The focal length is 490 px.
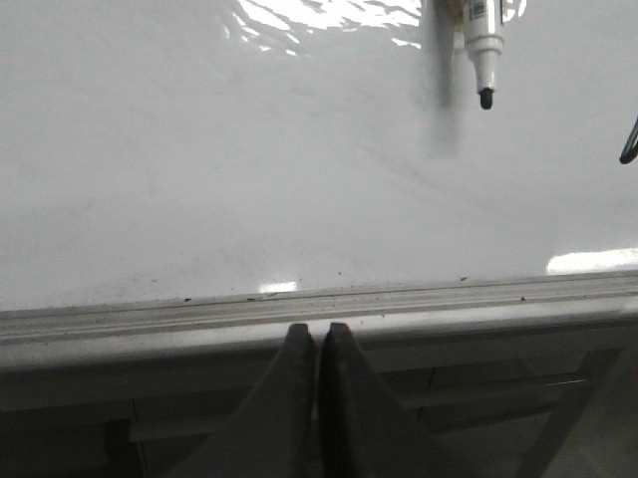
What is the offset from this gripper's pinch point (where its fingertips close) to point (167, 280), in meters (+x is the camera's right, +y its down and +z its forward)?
(-0.055, -0.011, 0.065)

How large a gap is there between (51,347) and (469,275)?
16.4cm

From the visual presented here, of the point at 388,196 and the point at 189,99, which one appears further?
the point at 388,196

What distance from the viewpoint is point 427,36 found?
0.208m

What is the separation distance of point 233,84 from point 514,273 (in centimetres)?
14.7

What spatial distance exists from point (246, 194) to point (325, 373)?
0.340ft

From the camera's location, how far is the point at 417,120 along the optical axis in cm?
21.1

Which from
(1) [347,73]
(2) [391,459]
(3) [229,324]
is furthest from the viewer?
(1) [347,73]

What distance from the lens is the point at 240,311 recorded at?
0.183 metres

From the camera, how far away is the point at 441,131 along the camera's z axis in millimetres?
214

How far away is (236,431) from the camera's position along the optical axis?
70mm

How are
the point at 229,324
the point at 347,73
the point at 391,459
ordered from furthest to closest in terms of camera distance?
the point at 347,73
the point at 229,324
the point at 391,459

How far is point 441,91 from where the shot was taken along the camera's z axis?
0.211m

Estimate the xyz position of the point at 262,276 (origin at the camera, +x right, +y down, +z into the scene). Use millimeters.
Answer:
(-22, 22, 192)

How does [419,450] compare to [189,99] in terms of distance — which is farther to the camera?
[189,99]

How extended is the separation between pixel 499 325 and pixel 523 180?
68 mm

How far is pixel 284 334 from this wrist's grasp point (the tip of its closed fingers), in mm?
64

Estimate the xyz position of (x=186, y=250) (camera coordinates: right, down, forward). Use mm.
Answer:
(-49, 12, 184)

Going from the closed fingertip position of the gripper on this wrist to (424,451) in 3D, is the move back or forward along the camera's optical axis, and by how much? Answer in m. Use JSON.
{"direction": "back", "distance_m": 0.050}

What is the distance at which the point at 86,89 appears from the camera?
7.09 inches

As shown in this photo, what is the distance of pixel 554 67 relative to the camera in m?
0.218

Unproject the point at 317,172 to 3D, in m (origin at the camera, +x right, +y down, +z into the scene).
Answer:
(-0.001, -0.019, 0.200)

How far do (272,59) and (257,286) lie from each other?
8.9 cm

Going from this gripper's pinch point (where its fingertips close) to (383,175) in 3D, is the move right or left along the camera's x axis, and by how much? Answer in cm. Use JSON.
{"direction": "right", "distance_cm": 2.8}

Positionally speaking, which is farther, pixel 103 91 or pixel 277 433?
pixel 103 91

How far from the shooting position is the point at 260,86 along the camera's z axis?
193mm

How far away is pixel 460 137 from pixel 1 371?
19.3 centimetres
